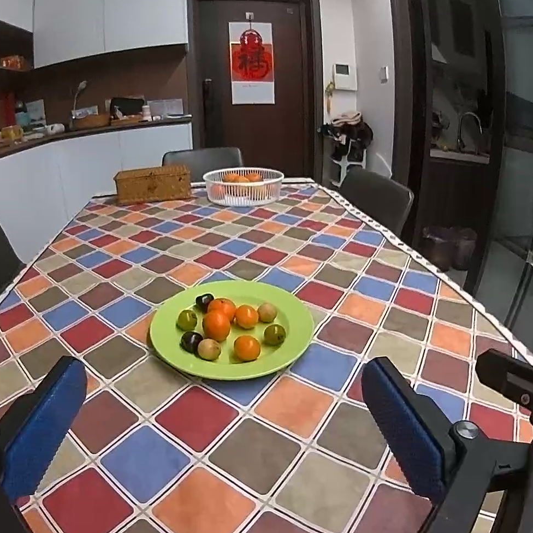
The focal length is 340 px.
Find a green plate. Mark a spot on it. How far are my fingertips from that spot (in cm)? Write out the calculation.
Where the fingertips would meet: at (223, 351), depth ≈ 13.1 cm
Green plate: at (294, 330), depth ≈ 43.5 cm
Forward = object depth − fingertip depth = 43.5 − 13.1 = 30.4 cm
Right of the fingertips ≈ 9.3 cm
Down from the fingertips ≈ 5.4 cm
Total distance = √(forward² + right² + down²) = √(30.4² + 9.3² + 5.4²) = 32.2 cm
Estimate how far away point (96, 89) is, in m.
2.000
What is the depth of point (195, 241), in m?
0.762
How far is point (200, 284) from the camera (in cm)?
58.2
